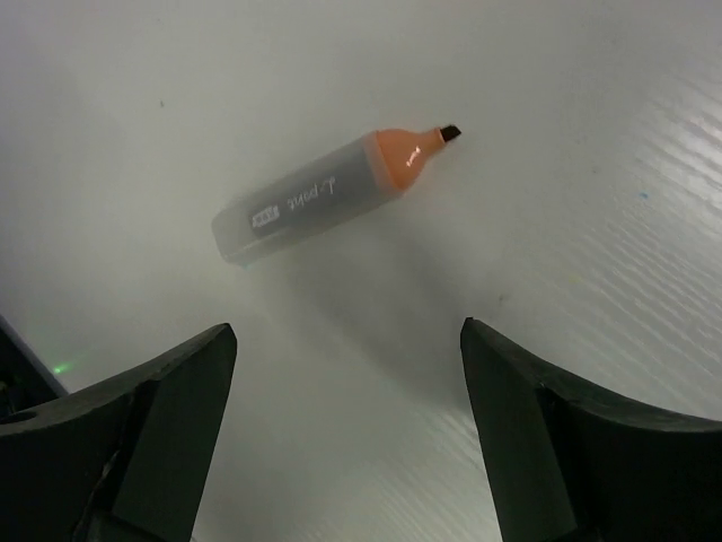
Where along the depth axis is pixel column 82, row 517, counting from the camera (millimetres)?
70 mm
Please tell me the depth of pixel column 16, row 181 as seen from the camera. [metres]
0.239 m
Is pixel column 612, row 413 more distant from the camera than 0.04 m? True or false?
true
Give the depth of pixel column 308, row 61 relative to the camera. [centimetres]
17.1 cm
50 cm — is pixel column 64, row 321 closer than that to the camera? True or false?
true
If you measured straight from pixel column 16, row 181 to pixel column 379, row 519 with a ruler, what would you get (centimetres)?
25.3 cm
